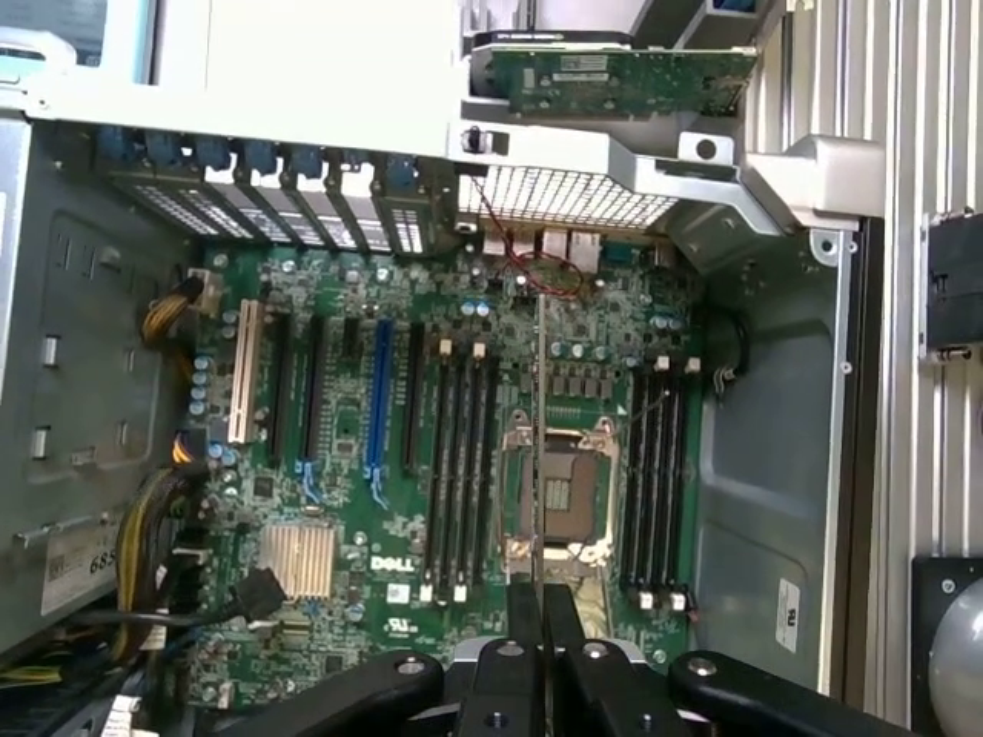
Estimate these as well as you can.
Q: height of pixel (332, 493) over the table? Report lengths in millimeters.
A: Its height is 18 mm.
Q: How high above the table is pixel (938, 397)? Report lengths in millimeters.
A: Its height is 0 mm.
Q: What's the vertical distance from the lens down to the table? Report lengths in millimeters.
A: It's 404 mm up.
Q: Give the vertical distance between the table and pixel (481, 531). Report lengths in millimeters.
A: It's 20 mm up.
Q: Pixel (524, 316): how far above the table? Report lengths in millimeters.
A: Its height is 16 mm.
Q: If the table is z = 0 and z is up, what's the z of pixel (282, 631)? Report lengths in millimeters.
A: Its height is 19 mm.
